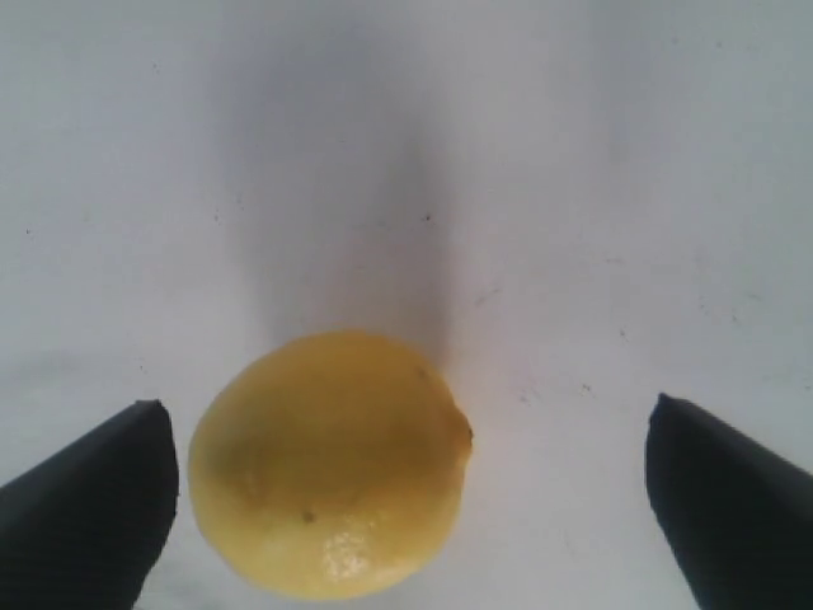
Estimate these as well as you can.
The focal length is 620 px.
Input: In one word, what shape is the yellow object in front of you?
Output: Oval
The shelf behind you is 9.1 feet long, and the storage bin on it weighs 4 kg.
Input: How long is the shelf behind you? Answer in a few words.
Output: 9.1 feet
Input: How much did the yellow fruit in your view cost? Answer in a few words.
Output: Can't tell from the photo.
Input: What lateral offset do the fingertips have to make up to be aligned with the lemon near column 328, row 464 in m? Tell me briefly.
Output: Roughly 0.016 metres to the left.
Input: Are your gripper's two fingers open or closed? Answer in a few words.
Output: They are open.
